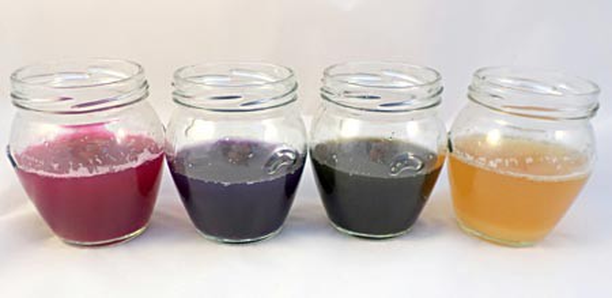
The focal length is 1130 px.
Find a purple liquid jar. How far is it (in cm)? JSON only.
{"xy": [235, 149], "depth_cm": 56.8}
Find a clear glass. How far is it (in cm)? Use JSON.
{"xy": [87, 147], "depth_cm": 55.2}
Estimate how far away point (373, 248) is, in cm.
56.0
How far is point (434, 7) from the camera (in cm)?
68.5
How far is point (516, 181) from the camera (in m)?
0.55
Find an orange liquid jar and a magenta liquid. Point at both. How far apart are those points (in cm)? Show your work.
Orange liquid jar: pixel (520, 153), depth ~ 56.0 cm
Magenta liquid: pixel (93, 184), depth ~ 53.6 cm
Offset across the image ~ 20.7 cm
Depth offset = 56.0 - 53.6 = 2.4 cm
Total distance = sqrt(offset across the image**2 + depth offset**2) = sqrt(20.7**2 + 2.4**2) = 20.8 cm
